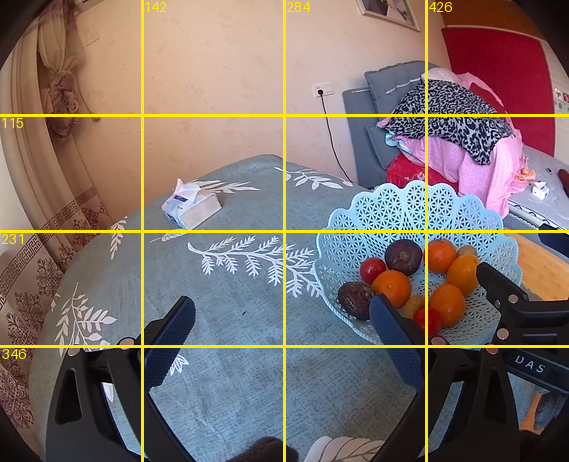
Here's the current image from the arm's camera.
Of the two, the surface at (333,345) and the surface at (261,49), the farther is the surface at (261,49).
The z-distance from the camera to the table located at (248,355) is nineteen centimetres.
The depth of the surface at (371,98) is one hundred twenty-eight centimetres.
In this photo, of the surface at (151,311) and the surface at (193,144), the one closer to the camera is the surface at (151,311).
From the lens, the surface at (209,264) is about thirty-two centimetres away.
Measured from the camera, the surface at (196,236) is thirty-nine centimetres away.
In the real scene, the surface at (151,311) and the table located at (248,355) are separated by eighteen centimetres, point to point.
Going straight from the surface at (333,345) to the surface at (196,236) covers thirty-one centimetres.
